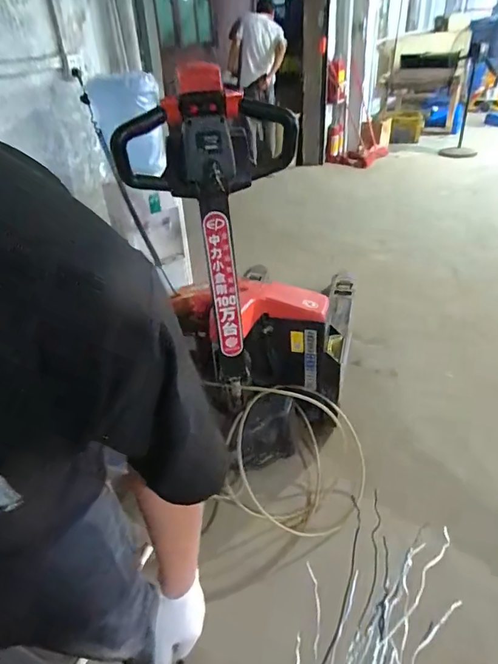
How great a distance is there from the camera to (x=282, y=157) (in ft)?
3.712

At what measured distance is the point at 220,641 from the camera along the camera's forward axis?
3.461 feet

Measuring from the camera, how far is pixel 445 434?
2.002 m

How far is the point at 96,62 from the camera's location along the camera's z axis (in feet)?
5.231

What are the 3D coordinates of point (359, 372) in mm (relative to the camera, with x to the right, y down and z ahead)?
(549, 200, 2228)

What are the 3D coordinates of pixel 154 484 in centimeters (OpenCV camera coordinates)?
(-8.8, 14.2, 42.1)

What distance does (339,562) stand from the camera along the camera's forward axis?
126.8 cm

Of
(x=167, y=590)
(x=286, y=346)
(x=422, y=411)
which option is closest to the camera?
(x=167, y=590)

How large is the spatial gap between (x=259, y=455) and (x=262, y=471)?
184 millimetres

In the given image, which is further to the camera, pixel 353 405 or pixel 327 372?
pixel 353 405

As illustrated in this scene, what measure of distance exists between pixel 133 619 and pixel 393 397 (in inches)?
65.59

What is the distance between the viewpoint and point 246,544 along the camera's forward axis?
1348 mm

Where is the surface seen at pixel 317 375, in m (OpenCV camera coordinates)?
(0.229, 0.146, 1.511)

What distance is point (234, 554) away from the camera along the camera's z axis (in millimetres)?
1334

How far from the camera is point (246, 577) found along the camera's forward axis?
1.290 meters

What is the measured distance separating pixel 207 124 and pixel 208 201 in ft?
0.541

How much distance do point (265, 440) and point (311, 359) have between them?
0.303 m

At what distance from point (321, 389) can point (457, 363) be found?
913mm

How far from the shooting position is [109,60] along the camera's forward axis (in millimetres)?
1656

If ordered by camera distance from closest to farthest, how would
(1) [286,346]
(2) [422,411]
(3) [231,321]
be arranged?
(3) [231,321]
(1) [286,346]
(2) [422,411]

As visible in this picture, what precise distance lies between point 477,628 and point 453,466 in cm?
85.9

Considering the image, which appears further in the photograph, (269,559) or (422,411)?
(422,411)
